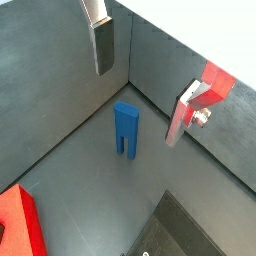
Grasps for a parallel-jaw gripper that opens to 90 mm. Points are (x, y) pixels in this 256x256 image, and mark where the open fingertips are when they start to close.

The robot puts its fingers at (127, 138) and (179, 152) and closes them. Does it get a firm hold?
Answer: No

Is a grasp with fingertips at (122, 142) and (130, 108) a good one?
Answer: Yes

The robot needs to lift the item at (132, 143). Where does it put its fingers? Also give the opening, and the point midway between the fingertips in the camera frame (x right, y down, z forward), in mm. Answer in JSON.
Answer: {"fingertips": [[112, 129], [140, 120]], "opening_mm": 50, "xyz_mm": [3, -5, 267]}

